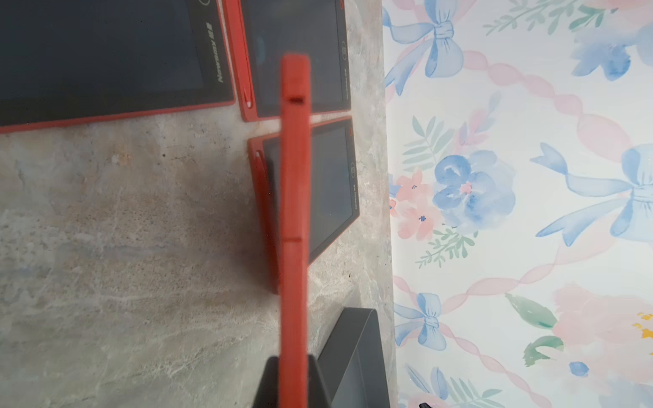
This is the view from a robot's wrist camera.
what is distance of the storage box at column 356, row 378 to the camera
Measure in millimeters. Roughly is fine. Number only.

479

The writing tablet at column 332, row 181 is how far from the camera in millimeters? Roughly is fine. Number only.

375

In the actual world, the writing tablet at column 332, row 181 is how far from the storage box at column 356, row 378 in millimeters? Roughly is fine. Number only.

319

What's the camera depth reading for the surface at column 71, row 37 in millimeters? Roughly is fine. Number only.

122

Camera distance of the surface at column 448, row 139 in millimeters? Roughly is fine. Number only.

583

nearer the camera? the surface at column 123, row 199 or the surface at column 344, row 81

surface at column 123, row 199

